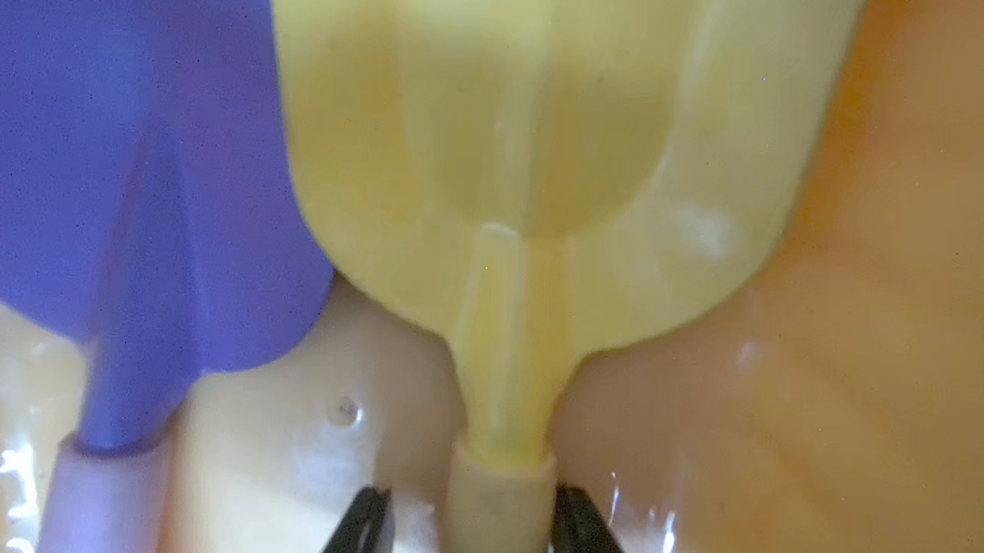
**Question:** Left or right: where is the purple shovel relative to the jaws?
a: left b: right
**Answer:** a

**Question:** Give the along-axis distance from the fingertip plane to the purple shovel.
**Answer:** 1.6 cm

**Question:** vertical offset, wrist-cam image, gripper line to the purple shovel
a: 6.8 cm down b: 6.8 cm up
**Answer:** b

